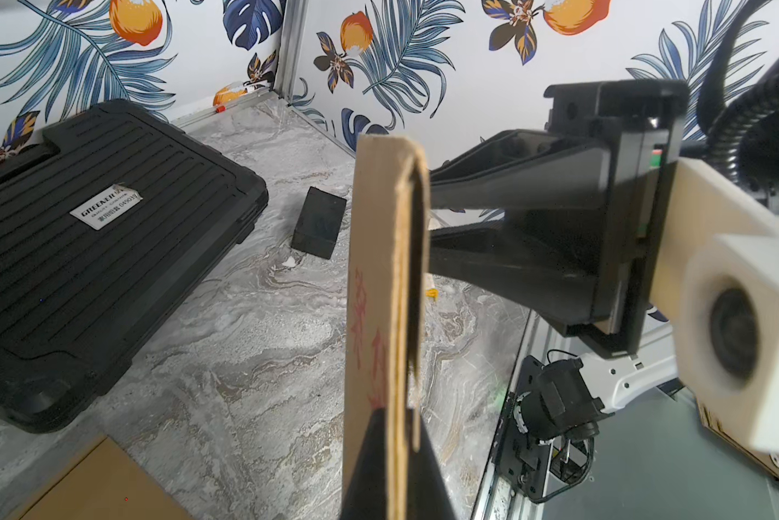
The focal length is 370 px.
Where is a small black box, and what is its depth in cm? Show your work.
Pixel: (320, 223)
Edges: (308, 254), (330, 193)
Size in pixels = √((330 - 308)² + (254 - 193)²) = 65 px
Real size ≈ 11.2 cm
Distance from the camera = focal length · real size / size in pixels = 370 · 11.2 / 65 = 63.8 cm
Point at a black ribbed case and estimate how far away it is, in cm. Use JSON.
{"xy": [54, 254], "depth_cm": 39.6}
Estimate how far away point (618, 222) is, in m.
0.132
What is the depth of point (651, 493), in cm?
57.6
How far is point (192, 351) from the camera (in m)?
0.460
